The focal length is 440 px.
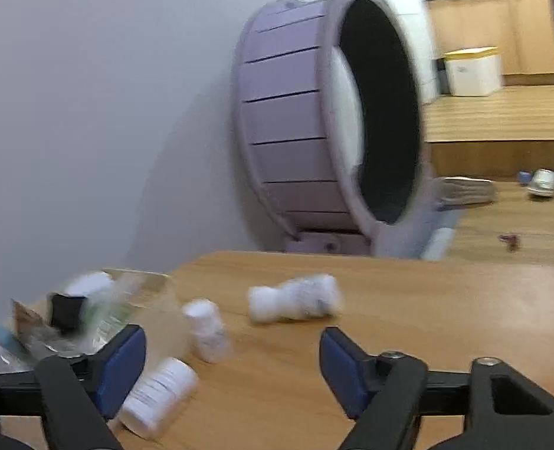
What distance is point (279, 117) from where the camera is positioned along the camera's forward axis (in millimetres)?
1088

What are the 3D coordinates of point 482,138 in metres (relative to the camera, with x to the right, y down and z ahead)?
(0.972, -0.400, 1.881)

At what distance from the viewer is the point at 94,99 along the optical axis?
36.77 inches

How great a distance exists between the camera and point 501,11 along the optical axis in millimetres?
2681

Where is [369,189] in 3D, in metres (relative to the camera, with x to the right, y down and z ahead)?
(0.348, -0.132, 1.623)

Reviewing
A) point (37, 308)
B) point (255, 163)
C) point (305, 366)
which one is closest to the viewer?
point (305, 366)

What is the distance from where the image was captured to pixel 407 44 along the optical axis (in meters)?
1.505

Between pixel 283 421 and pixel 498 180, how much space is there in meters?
1.878

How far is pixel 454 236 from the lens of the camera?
1481 millimetres

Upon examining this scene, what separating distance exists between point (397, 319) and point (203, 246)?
37.42 inches

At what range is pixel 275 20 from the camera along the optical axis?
1158mm

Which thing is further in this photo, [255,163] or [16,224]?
[255,163]

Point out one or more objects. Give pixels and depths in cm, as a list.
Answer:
- wooden table (485,327): 30.3 cm

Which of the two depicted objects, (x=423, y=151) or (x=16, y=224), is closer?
(x=16, y=224)

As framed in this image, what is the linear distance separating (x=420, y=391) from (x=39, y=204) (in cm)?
92.9

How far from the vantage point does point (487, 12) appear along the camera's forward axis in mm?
2753

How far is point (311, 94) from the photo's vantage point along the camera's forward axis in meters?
1.022

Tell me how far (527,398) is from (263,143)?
1.102 meters
